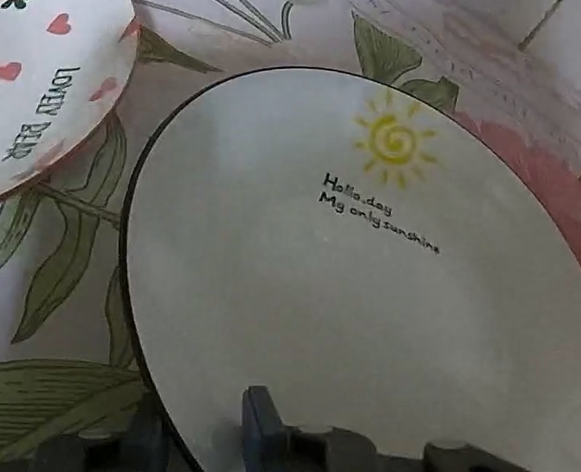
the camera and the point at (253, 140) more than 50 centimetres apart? No
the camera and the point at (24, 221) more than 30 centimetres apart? No
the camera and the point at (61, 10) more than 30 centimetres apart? No
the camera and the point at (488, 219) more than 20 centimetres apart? Yes
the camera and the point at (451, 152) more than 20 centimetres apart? Yes
